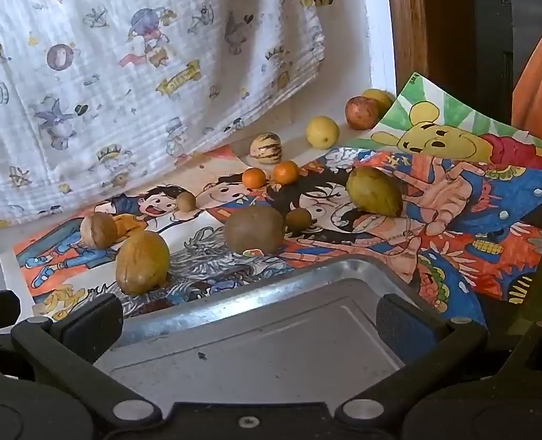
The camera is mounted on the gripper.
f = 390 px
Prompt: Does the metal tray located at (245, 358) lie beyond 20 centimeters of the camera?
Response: Yes.

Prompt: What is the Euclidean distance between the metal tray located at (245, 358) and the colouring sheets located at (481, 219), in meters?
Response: 0.300 meters.

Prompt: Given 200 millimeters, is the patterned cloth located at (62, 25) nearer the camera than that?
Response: No.

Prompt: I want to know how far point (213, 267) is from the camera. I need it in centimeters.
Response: 41.8 centimeters.

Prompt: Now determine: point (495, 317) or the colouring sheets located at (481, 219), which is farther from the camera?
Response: The colouring sheets located at (481, 219).

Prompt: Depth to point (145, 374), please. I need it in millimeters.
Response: 295 millimeters.

